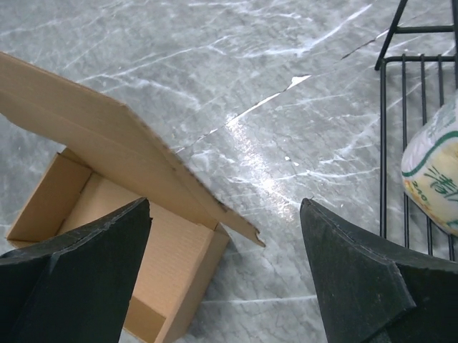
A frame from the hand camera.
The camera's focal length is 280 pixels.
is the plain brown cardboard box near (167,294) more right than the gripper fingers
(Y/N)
N.
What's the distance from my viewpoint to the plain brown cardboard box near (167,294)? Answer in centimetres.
The image puts the plain brown cardboard box near (167,294) at a depth of 25.5cm.
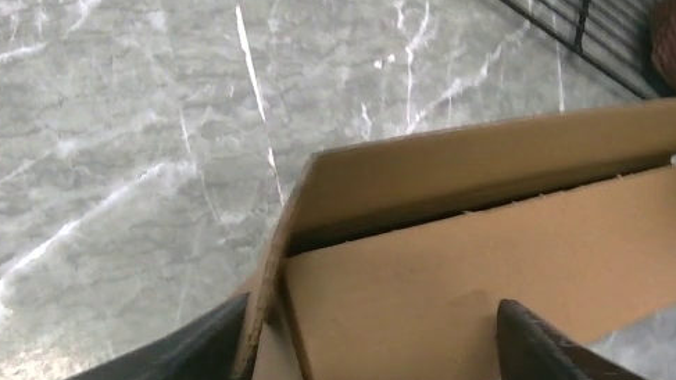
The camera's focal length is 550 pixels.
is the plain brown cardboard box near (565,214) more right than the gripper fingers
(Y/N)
Y.
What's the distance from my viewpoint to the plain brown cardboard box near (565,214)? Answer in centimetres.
The image puts the plain brown cardboard box near (565,214) at a depth of 17.5cm.
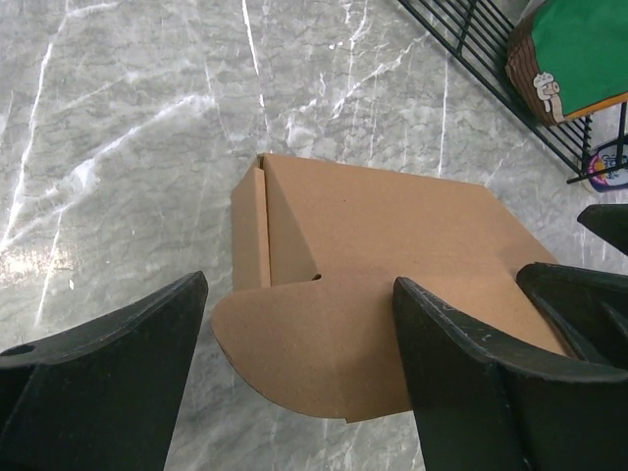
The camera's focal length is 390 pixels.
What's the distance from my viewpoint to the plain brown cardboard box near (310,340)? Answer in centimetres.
The image puts the plain brown cardboard box near (310,340) at a depth of 12.8cm.
